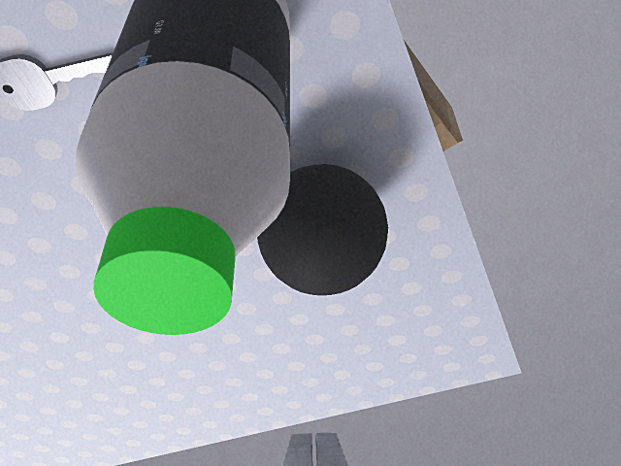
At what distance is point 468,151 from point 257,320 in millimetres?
1176

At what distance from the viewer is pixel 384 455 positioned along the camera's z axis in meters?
2.66

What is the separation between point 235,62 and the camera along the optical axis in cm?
15.5

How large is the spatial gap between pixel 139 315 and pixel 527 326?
1993mm

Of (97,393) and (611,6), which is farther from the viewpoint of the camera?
(611,6)

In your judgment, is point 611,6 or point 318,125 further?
point 611,6

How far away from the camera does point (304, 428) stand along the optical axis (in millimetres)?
2449

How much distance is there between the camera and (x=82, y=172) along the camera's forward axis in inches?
5.92

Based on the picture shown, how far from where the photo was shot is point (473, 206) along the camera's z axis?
1.56 metres

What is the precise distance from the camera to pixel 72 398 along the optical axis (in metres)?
0.42

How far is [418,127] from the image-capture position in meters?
0.26

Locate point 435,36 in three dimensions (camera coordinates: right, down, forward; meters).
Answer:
(0.252, -0.398, 1.214)

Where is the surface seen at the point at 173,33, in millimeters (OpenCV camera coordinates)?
(-36, -53, 158)

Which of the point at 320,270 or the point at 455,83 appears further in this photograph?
the point at 455,83

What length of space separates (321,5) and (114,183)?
117 mm

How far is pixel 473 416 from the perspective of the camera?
241.0 cm

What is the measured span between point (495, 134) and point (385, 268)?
45.95 inches
